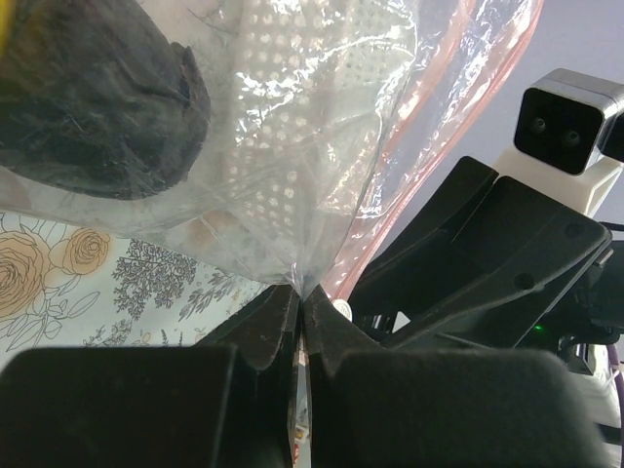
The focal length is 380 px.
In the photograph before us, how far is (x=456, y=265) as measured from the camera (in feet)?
0.708

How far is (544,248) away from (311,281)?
0.121 metres

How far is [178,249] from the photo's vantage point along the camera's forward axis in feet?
0.882

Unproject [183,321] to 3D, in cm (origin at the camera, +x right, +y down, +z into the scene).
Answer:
(-9.5, 6.6, 30.2)

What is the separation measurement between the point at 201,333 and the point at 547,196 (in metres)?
0.277

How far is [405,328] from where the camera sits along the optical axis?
16.8 centimetres

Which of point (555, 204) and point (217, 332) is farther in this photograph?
point (555, 204)

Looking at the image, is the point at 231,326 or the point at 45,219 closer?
the point at 231,326

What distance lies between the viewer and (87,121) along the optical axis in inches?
7.13

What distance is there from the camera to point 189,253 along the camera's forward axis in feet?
0.924

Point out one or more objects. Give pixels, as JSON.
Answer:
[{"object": "zipper", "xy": [466, 126]}]

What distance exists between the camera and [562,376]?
0.032m

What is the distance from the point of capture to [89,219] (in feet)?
0.636

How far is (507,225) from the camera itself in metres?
0.200

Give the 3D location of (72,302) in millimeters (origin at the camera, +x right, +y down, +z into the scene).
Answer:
(-119, 34, 195)

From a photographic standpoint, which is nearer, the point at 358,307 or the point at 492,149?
the point at 358,307

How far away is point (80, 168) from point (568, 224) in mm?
238
